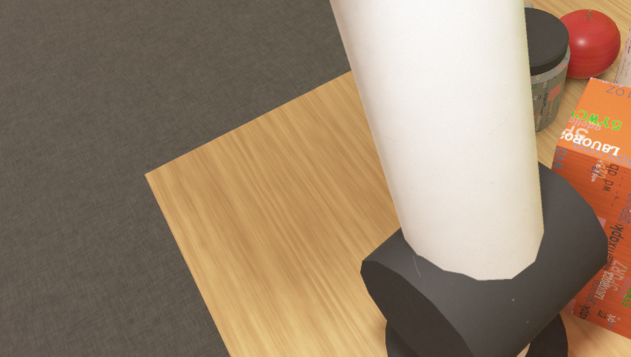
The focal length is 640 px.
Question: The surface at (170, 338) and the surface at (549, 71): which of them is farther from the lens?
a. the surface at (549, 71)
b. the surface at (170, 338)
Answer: b

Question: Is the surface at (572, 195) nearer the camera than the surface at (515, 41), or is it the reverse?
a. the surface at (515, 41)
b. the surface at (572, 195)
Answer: a

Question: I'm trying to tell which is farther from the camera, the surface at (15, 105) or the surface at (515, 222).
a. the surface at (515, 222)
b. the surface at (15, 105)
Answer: b

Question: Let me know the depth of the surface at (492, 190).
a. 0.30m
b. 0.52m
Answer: a

